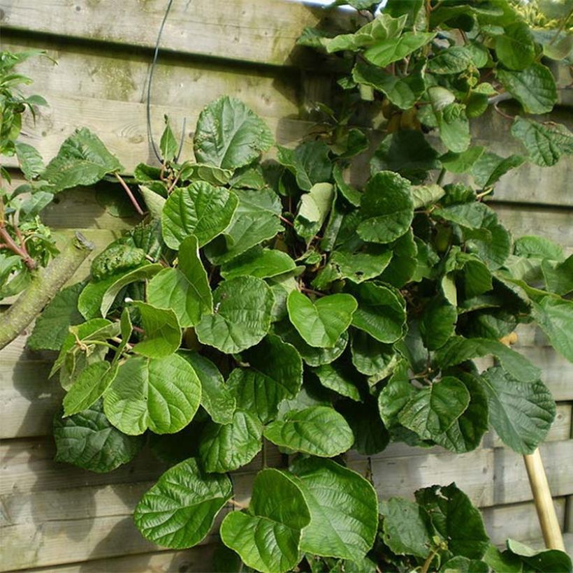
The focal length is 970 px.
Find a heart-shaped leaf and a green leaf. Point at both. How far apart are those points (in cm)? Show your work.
Heart-shaped leaf: pixel (321, 317), depth ≈ 144.9 cm
Green leaf: pixel (486, 349), depth ≈ 150.4 cm
Offset across the image ≈ 26.3 cm
Depth offset = 150.4 − 144.9 = 5.5 cm
Straight-line distance = √(offset across the image² + depth offset²) = √(26.3² + 5.5²) = 26.9 cm
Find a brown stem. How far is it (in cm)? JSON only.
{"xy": [129, 194], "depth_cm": 150.6}
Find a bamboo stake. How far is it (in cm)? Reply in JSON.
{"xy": [541, 489], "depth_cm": 174.9}
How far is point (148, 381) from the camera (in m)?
1.321
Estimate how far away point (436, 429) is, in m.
1.468
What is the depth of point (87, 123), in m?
1.534
